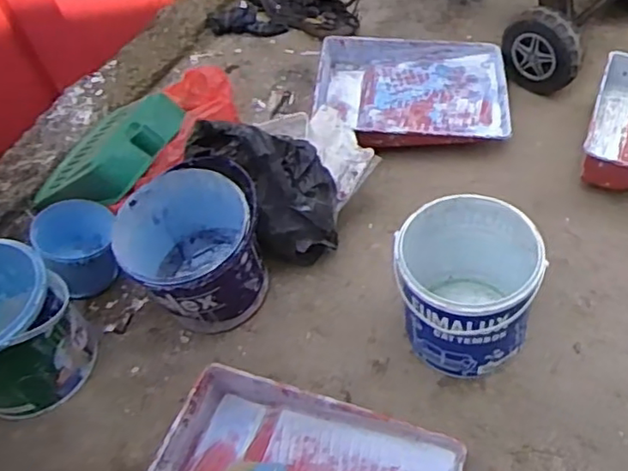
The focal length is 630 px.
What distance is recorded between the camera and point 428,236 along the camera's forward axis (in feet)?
2.925

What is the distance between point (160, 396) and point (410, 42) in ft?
2.800

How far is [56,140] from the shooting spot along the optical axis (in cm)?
136.4

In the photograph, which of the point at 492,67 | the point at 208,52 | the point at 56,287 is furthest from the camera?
the point at 208,52

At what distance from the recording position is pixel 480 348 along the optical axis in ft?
2.698

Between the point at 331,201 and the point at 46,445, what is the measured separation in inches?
21.99

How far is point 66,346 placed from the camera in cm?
98.7

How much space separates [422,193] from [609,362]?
445 mm

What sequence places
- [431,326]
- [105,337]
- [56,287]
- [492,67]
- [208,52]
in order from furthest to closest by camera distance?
[208,52], [492,67], [105,337], [56,287], [431,326]

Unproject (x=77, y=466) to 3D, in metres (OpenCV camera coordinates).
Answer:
(-0.340, 0.336, 0.954)

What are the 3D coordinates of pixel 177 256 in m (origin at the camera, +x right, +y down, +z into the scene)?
(-0.234, 0.035, 1.118)

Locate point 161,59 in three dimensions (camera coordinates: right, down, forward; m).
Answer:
(-0.336, -0.393, 1.440)

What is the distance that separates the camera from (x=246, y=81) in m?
1.433

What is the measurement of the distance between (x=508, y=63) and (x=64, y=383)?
0.992 m

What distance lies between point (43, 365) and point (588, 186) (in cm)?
93.6

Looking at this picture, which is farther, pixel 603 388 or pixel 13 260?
pixel 13 260

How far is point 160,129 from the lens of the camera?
1.153 metres

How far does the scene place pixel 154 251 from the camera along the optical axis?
107.7 centimetres

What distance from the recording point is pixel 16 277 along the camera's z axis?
1075 mm

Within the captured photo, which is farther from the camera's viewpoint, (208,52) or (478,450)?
(208,52)

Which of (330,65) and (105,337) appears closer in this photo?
(105,337)

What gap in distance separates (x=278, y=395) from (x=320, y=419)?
0.067 m

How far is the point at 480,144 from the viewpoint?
1.191 m
